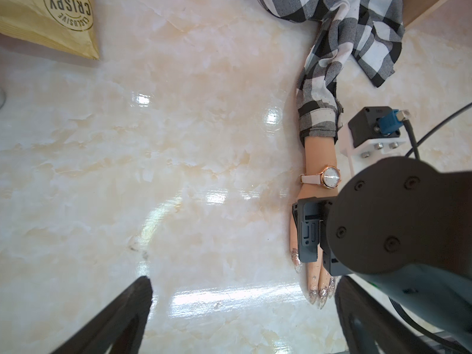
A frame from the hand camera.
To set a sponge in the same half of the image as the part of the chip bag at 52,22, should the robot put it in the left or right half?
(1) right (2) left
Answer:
(2) left
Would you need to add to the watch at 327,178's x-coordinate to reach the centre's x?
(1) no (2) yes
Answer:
(1) no
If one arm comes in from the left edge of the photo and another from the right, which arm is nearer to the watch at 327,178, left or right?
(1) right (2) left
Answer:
(1) right
